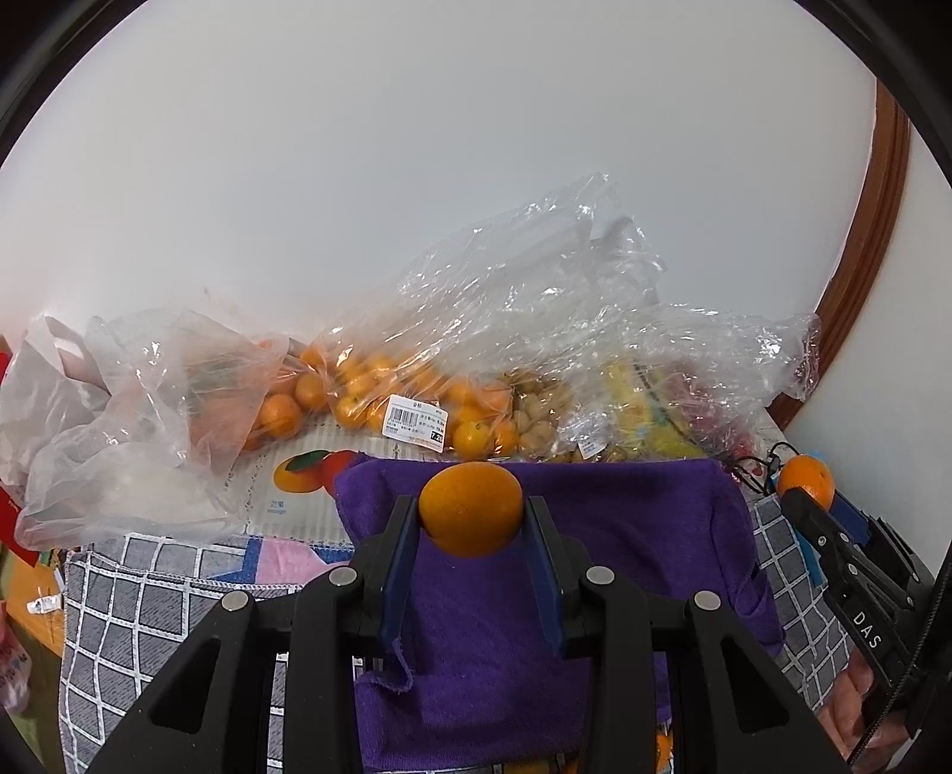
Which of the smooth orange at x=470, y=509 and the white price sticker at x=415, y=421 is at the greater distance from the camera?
It would be the white price sticker.
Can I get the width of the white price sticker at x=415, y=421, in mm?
Something like 36 mm.
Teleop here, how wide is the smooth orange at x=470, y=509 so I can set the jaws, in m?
Best guess: 0.03 m.
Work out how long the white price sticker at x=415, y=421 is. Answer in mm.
About 55 mm, I think.
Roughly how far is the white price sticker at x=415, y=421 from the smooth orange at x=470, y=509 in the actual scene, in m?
I'd say 0.20 m.
